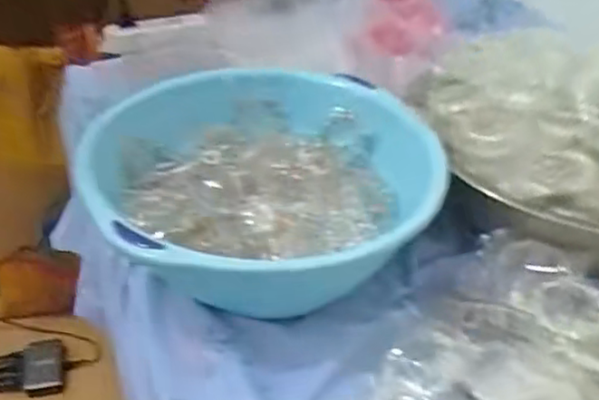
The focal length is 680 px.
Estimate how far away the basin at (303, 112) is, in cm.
60.8
